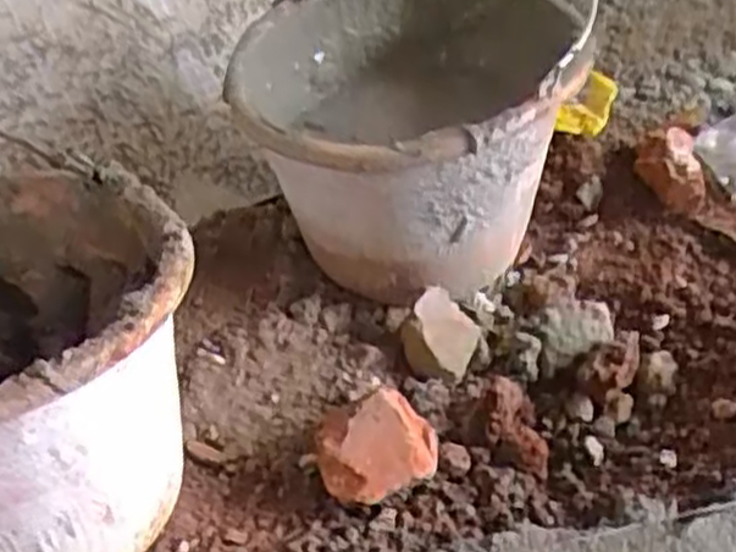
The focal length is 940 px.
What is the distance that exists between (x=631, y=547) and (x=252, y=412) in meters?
0.30

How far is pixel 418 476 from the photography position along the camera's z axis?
63.7 centimetres

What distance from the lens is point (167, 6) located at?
3.044 feet

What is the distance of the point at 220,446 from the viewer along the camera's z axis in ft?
2.29

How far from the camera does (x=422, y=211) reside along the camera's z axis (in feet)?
2.24

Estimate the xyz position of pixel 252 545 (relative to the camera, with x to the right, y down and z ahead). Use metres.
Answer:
(-0.076, 0.176, 0.622)

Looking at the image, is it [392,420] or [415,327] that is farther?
[415,327]

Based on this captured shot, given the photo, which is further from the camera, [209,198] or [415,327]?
[209,198]

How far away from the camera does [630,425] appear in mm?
684

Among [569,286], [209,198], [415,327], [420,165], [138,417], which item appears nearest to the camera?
[138,417]

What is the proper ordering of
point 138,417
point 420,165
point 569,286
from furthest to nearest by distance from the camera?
point 569,286, point 420,165, point 138,417

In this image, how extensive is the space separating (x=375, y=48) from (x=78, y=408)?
0.47m

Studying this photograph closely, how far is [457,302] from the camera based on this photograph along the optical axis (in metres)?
0.75

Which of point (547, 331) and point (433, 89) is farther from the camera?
point (433, 89)

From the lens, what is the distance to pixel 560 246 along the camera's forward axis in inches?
33.01

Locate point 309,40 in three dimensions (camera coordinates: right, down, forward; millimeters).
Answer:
(-50, -200, 799)

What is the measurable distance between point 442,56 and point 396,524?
43.8 cm

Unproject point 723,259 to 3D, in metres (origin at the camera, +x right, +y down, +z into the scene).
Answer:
(0.302, -0.014, 0.789)

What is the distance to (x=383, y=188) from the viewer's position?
66.8cm

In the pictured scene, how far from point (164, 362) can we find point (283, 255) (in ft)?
0.90

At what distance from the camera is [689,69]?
3.396 ft

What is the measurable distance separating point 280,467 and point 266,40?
0.34m

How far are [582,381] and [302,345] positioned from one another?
0.22m
